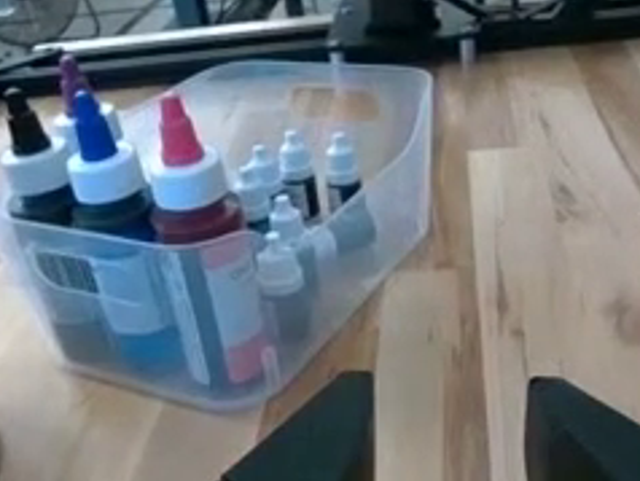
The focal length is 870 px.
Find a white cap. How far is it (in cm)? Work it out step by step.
Position in the image: (106, 181)
Endpoints: (74, 185), (138, 164)
Size in the image = √((138 - 74)² + (185 - 164)²) = 67 px
True size ≈ 2.6 cm
Distance from the camera = focal length · true size / size in the image = 870 · 2.6 / 67 = 33.8 cm
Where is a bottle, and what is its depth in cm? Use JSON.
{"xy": [197, 210], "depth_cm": 33.2}
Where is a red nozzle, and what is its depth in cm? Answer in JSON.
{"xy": [184, 151], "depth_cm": 32.8}
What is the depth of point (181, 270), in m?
0.32
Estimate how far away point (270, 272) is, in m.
0.35
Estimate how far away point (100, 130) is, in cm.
33.8
